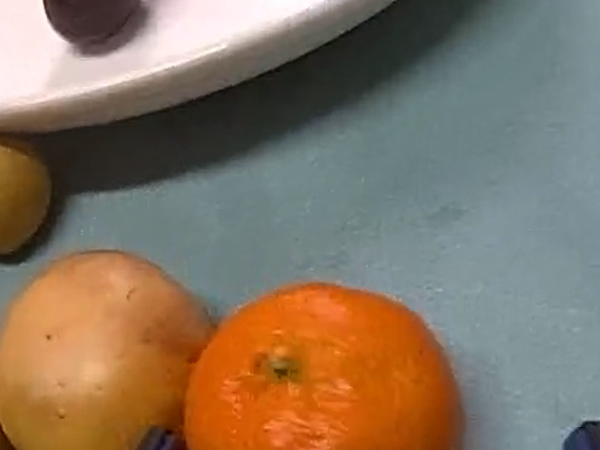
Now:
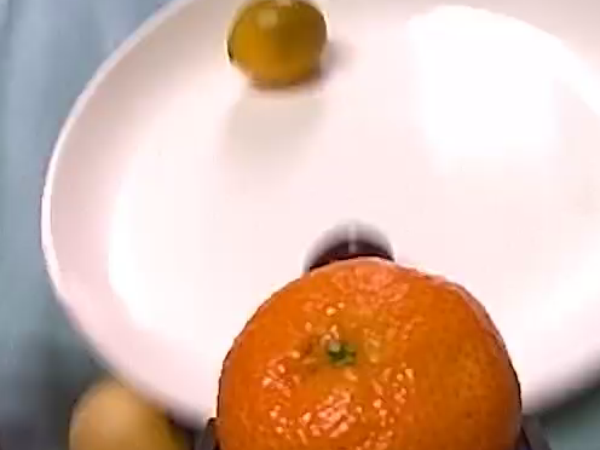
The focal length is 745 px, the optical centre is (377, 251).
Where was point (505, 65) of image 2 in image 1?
out of view
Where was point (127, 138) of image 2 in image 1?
out of view
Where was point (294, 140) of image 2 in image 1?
out of view
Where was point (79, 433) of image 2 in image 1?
out of view
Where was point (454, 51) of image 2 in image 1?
out of view
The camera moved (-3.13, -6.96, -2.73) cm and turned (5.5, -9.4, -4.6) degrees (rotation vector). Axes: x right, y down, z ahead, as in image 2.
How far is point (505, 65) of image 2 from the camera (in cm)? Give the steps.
Match in image 1: out of view, so can't triangulate
Depth ≈ 30.0 cm
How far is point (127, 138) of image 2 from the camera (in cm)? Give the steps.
Match in image 1: out of view, so can't triangulate
Depth ≈ 30.2 cm
